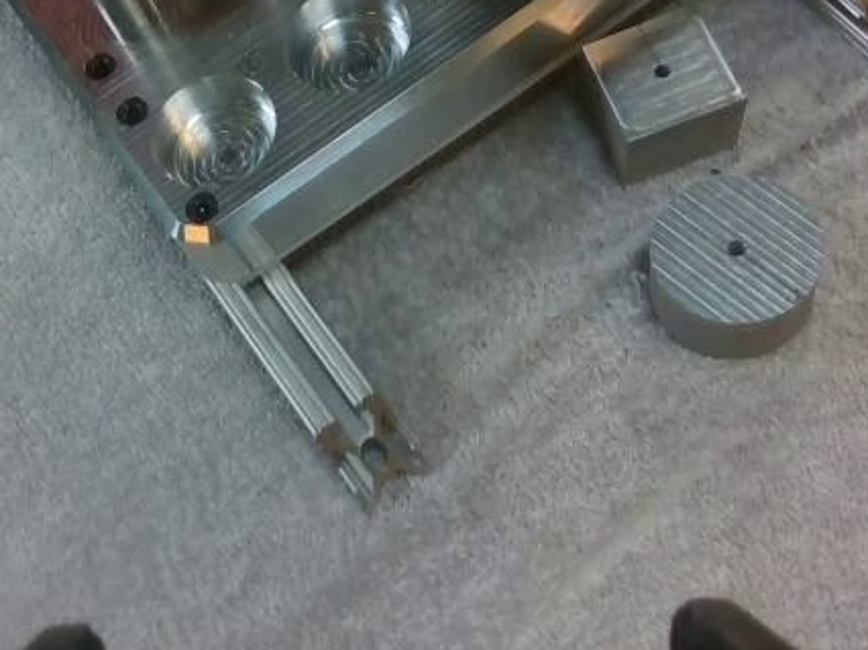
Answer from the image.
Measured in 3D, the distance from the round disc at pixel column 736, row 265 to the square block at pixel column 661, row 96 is 0.063 m.
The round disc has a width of 0.050 m.
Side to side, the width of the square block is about 0.043 m.
